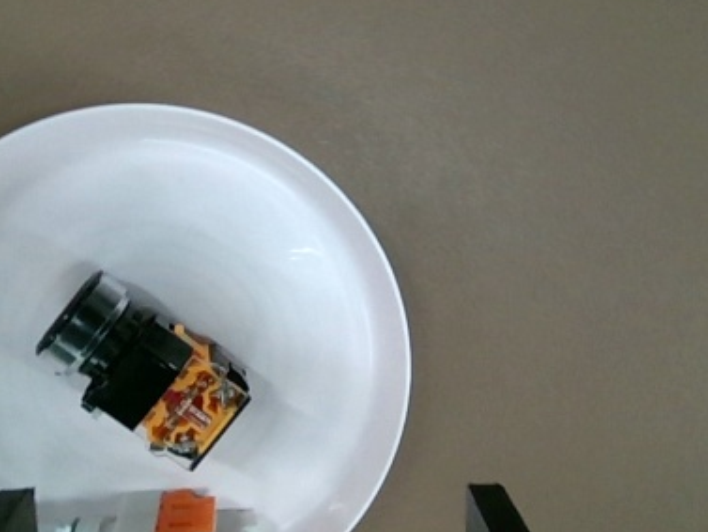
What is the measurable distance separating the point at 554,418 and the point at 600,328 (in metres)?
0.039

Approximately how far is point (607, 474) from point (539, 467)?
0.029 meters

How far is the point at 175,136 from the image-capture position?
0.801 ft

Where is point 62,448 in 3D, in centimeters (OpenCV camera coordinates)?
(-10.6, 6.7, 26.0)

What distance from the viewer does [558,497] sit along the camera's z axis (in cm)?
29.9

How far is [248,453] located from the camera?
0.887 feet

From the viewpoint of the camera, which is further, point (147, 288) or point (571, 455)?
point (571, 455)

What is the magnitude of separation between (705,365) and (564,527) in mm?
85

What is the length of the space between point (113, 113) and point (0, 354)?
9.6 cm

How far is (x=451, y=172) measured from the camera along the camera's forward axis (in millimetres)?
271

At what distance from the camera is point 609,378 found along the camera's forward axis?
29.4cm

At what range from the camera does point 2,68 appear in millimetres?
238

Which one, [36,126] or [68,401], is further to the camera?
[68,401]

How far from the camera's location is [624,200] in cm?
28.4

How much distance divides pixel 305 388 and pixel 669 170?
0.162 meters

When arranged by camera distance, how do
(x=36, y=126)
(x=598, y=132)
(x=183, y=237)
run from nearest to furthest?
(x=36, y=126)
(x=183, y=237)
(x=598, y=132)

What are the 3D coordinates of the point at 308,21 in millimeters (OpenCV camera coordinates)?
(-16, -87, 254)

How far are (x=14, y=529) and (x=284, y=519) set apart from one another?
0.494ft

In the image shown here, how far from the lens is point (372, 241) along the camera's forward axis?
254 millimetres

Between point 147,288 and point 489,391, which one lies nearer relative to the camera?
point 147,288

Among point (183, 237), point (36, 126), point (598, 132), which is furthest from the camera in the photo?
point (598, 132)

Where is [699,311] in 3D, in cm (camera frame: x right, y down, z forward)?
(13.5, 1.7, 29.7)

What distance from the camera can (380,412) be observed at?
0.271 metres
